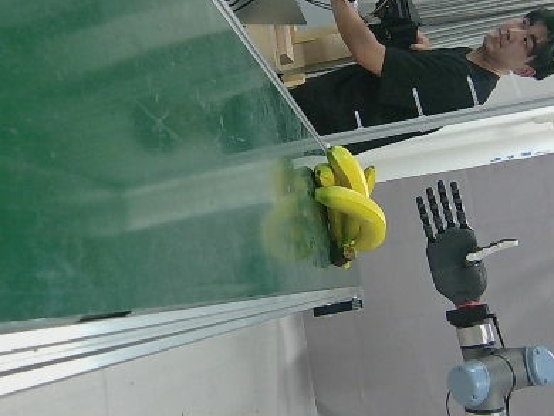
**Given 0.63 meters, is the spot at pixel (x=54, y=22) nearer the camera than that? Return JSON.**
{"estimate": true}

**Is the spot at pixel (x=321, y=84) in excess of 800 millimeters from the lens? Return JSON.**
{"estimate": true}

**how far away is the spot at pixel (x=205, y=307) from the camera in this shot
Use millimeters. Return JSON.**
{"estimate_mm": 390}

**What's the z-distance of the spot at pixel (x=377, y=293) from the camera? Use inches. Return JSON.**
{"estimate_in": 67.0}

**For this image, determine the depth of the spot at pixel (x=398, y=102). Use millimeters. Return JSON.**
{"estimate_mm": 1841}

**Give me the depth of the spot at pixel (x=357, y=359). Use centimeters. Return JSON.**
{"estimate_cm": 169.8}

